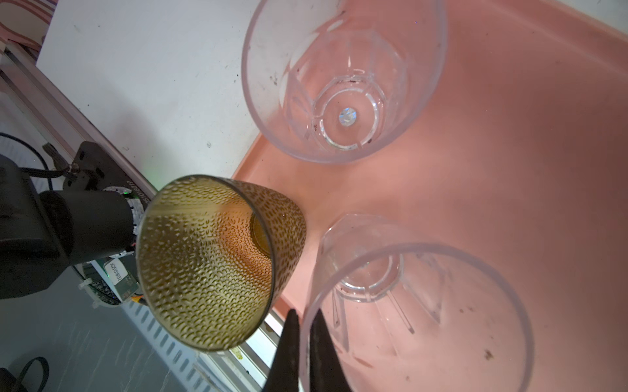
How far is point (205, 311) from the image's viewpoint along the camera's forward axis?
123mm

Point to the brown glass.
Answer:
[207,261]

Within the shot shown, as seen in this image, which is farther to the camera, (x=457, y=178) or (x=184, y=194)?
(x=457, y=178)

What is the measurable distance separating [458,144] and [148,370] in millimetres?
357

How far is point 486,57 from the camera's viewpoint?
5.86 inches

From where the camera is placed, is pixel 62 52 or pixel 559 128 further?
pixel 62 52

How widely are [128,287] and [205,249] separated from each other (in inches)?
5.61

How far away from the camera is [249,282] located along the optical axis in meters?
0.159

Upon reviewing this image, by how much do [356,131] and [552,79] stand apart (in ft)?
0.404

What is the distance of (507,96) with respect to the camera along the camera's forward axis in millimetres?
146

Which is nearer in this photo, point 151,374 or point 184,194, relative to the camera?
point 184,194

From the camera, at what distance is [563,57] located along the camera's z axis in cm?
13.8

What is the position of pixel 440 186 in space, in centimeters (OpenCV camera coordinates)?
(10.0, -0.6, 15.8)

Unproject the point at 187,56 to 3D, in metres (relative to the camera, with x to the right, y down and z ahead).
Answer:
(-0.114, -0.131, 0.221)

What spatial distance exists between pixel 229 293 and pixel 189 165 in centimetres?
13.7

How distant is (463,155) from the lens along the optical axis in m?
0.154

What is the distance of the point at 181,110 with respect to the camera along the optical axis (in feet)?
0.737

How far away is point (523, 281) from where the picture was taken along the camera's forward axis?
146 mm
